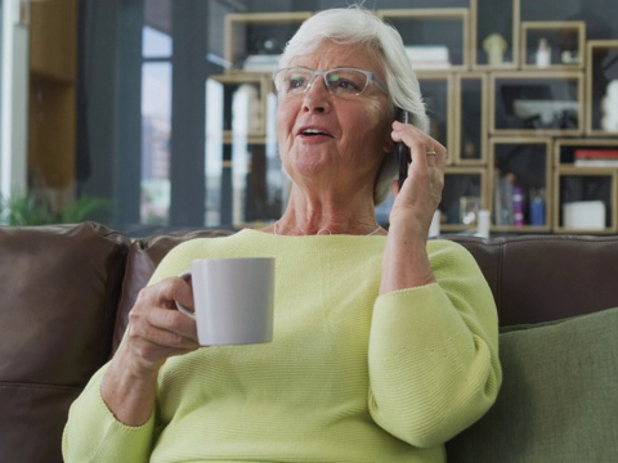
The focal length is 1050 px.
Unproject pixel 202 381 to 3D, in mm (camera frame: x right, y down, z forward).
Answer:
(-145, 204, 1435)

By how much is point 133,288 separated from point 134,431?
1.68 ft

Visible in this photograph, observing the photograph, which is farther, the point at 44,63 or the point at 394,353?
the point at 44,63

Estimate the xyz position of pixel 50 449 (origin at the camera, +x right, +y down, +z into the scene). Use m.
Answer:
(-0.44, 0.37, 1.79)

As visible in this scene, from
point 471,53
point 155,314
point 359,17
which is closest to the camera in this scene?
point 155,314

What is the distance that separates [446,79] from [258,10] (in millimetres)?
903

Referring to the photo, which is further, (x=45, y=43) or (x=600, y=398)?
(x=45, y=43)

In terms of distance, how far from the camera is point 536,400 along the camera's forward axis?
4.67 ft

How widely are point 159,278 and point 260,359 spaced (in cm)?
26

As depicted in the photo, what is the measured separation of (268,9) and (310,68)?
318cm

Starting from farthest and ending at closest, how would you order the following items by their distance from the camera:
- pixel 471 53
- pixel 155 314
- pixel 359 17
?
pixel 471 53, pixel 359 17, pixel 155 314

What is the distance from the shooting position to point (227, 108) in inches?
189

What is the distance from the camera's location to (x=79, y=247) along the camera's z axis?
6.27 ft

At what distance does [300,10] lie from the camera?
15.4 ft

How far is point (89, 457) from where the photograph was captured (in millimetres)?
1446

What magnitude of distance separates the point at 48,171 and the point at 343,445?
384cm

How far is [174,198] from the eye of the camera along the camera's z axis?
474cm

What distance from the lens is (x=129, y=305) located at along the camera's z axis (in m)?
1.88

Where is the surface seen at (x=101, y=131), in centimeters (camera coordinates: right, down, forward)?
(-95, -46, 481)

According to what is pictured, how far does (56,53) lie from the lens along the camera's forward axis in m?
4.91

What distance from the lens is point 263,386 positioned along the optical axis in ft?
4.63

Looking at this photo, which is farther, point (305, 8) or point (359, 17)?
point (305, 8)

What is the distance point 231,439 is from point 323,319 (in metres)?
0.21
